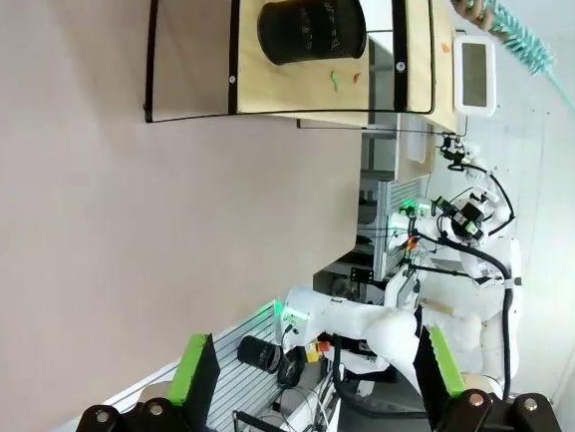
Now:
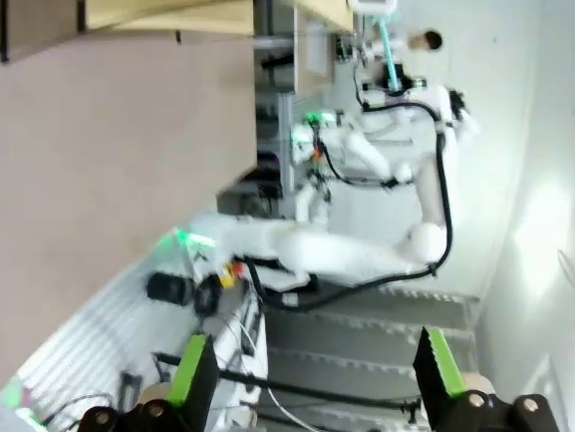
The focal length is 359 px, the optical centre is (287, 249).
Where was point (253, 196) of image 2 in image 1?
[343, 277]
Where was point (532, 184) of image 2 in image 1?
out of view
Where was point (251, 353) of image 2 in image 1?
[323, 431]
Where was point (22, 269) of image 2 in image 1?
[138, 309]
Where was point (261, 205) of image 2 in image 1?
[349, 287]
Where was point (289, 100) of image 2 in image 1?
[388, 187]
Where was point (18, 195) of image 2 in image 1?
[148, 243]
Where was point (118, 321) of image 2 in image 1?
hidden
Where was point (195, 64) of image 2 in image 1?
[311, 149]
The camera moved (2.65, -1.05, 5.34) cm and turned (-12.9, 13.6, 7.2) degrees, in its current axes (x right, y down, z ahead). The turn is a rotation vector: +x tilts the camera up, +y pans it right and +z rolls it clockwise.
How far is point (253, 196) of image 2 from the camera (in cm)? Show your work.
Same point in image 1: (343, 277)
Lens distortion: small
Corrected for the turn = (343, 277) rotated by (12.9, -13.6, -7.2) degrees = (255, 194)
Parallax in x = 255 - 253 = 2 px, too small to triangulate
Depth ~ 216.0 cm
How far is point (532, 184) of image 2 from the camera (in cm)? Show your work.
Same point in image 1: out of view, so can't triangulate
Depth ~ 262.1 cm
